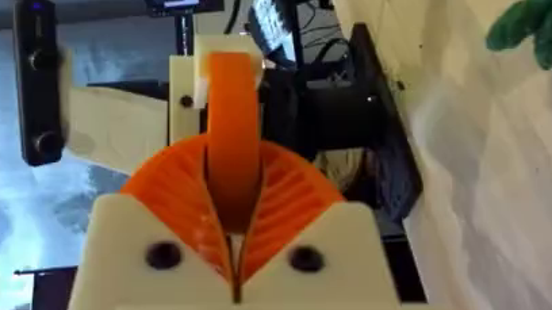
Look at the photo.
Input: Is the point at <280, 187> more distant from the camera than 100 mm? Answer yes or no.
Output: yes
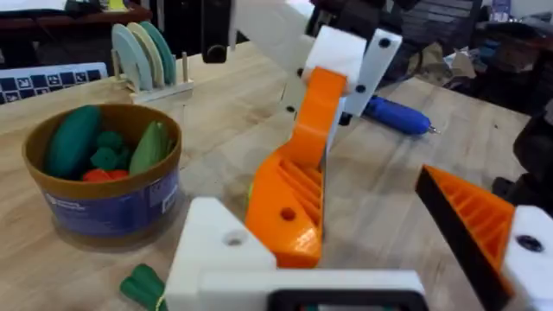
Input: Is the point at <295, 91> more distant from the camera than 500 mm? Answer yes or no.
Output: no
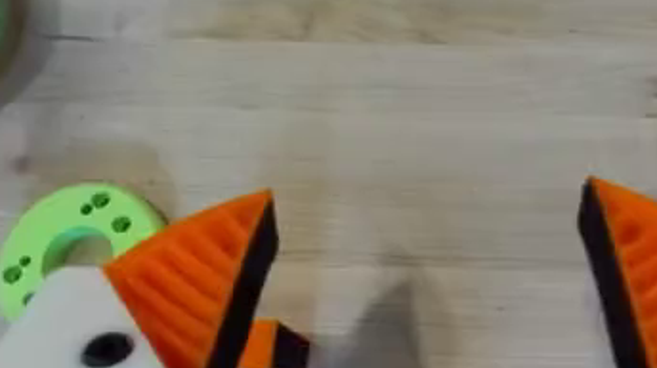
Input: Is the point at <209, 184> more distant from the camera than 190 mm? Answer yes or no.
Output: yes
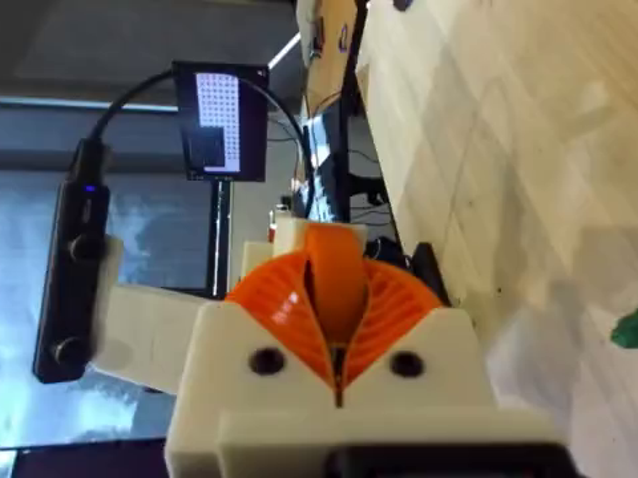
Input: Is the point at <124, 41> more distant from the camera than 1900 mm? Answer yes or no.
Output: yes
